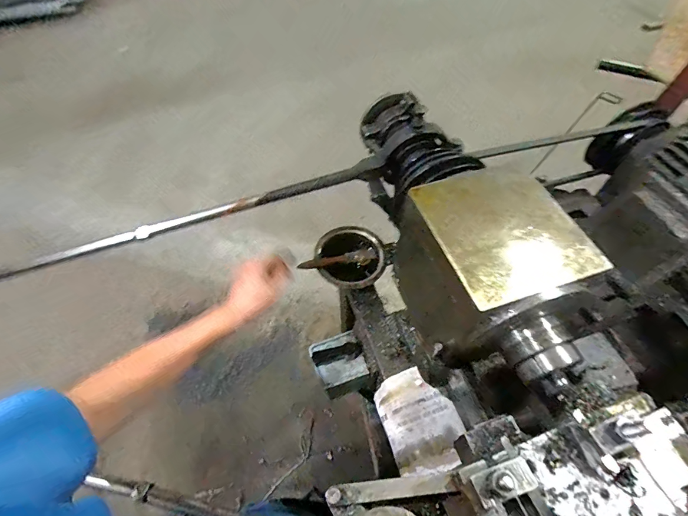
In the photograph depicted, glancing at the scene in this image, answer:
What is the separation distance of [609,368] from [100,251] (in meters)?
1.103

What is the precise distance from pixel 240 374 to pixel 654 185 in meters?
1.285

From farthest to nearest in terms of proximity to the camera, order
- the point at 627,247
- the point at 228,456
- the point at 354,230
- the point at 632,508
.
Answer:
the point at 228,456 > the point at 354,230 > the point at 627,247 > the point at 632,508

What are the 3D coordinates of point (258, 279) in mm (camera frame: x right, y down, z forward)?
(-121, 30, 518)

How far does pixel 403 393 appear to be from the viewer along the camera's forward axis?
1.945 feet

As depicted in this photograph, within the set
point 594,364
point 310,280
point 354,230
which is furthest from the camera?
point 310,280

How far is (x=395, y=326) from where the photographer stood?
0.664 metres

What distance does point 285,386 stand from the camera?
4.368ft

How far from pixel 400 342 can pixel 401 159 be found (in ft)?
1.037

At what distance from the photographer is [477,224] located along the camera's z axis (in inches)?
16.47

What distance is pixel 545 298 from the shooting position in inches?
14.31

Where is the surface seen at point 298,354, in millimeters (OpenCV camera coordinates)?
(-171, 360, 1375)

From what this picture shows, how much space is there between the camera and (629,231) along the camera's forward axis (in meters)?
0.508

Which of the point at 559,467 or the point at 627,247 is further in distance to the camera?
the point at 627,247

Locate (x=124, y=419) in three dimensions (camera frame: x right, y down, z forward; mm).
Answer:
(-741, 544, 1242)

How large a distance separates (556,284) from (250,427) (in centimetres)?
120.7

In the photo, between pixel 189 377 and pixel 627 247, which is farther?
pixel 189 377

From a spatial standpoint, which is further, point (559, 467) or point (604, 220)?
point (604, 220)

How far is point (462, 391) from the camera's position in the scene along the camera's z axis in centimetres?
48.8

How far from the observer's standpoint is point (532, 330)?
1.271ft

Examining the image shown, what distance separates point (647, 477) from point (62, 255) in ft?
2.507

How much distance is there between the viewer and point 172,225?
1.810ft

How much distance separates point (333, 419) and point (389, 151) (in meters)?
0.992
